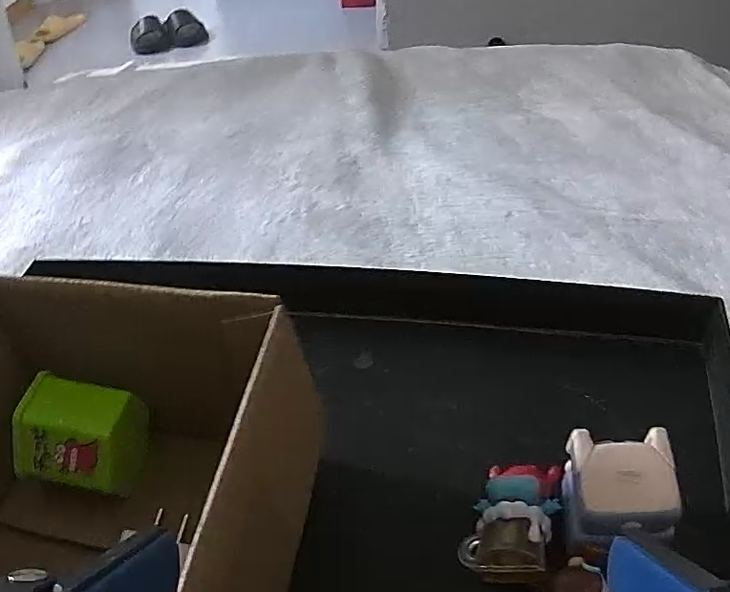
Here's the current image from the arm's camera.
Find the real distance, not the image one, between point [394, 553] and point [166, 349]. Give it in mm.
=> 132mm
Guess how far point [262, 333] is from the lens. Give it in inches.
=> 11.0in
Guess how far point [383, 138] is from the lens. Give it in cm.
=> 58.4cm
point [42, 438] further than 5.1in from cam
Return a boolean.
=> true
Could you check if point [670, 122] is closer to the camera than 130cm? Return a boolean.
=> true
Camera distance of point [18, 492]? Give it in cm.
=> 31.5cm
